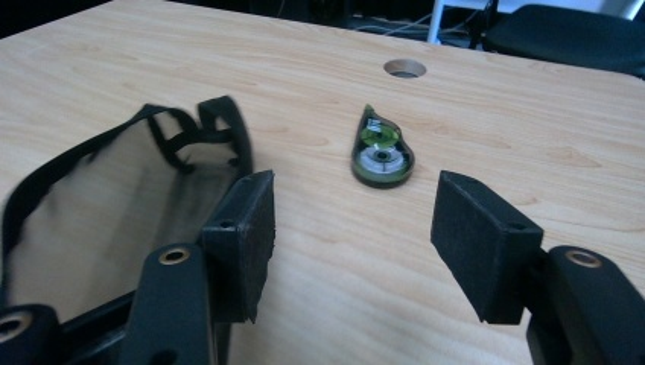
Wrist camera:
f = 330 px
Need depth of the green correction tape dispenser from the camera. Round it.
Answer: about 26 cm
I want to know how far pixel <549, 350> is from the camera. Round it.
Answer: about 6 cm
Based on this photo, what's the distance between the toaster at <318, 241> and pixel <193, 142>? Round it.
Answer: not visible
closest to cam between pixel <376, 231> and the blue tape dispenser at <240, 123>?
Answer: not in the image
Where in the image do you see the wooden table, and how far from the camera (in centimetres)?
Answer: <318, 69>, 39 cm
